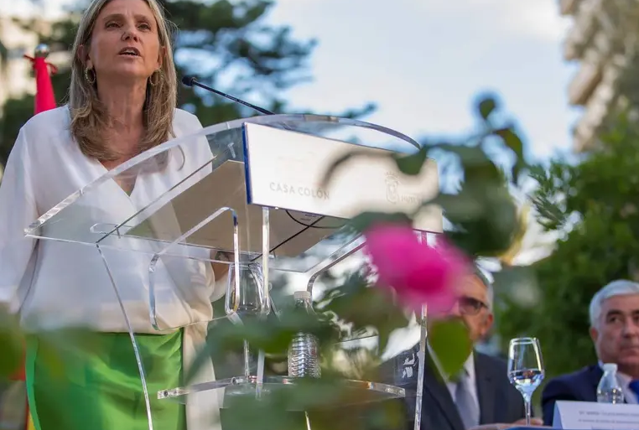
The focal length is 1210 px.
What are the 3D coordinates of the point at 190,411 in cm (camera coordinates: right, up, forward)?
(-20, -30, 187)

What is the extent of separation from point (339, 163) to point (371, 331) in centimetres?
12

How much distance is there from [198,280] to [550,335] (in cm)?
1221

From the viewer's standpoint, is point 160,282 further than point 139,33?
No

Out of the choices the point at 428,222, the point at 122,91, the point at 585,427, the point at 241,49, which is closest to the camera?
the point at 428,222

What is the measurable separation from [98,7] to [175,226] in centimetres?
85

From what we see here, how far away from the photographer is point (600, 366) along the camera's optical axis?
4.92 meters

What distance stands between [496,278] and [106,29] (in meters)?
2.04

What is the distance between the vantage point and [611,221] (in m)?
14.2

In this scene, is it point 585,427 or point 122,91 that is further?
point 585,427

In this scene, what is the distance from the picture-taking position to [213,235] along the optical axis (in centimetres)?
197

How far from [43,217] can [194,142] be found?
10.6 inches

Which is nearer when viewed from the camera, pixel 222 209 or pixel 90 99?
pixel 222 209

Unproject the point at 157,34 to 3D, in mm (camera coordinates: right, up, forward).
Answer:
(-348, 387, 2603)

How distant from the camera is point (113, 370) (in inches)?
86.8

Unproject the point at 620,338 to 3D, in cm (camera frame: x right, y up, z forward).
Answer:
(128, -52, 517)

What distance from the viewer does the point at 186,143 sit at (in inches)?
75.9

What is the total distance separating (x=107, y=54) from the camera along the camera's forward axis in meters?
2.53

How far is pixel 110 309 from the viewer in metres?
2.20

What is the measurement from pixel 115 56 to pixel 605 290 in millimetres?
3433

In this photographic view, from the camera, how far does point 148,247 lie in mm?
2000

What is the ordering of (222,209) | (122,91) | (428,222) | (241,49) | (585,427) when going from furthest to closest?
(241,49)
(585,427)
(122,91)
(222,209)
(428,222)

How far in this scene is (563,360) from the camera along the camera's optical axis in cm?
1367
